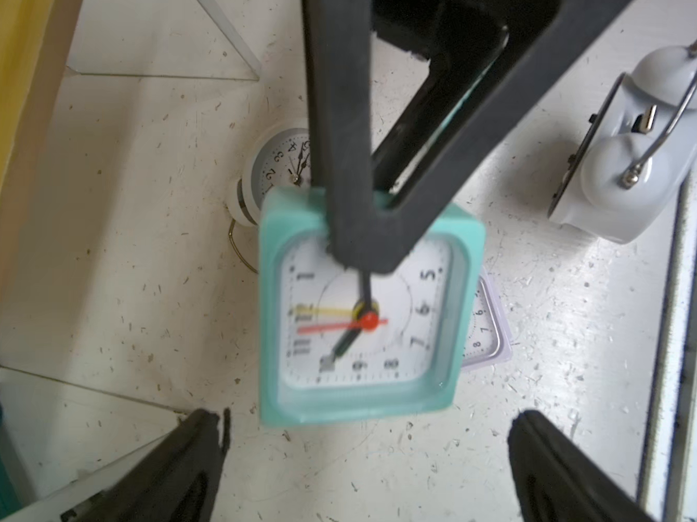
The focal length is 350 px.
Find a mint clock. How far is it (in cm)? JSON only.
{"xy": [363, 336], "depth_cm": 9.7}
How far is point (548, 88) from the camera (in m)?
0.066
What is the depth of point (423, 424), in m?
0.243
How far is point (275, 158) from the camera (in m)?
0.255
